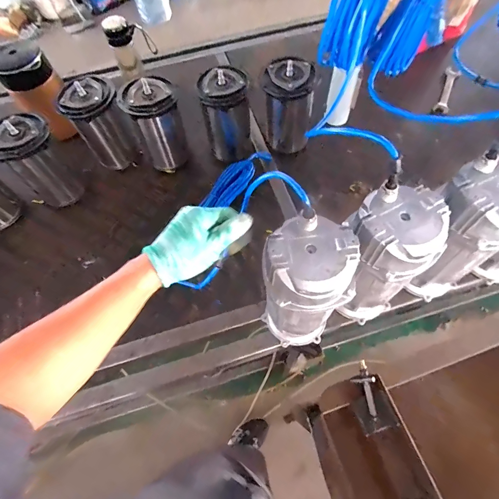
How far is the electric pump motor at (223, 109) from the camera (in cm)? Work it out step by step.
Opposite edges: (218, 65), (240, 160)
Real size across the view ≈ 25.2 cm
Size in the image = √((240 − 218)² + (160 − 65)²) = 98 px
Focal length ≈ 310 px
Distance from the camera = focal length × real size / size in the image = 310 × 25.2 / 98 = 79.7 cm
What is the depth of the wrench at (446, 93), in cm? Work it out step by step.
Opposite edges: (451, 67), (435, 114)
Real size across the view ≈ 15.5 cm
Size in the image = √((451 − 435)² + (114 − 67)²) = 50 px
Distance from the camera = focal length × real size / size in the image = 310 × 15.5 / 50 = 96.1 cm
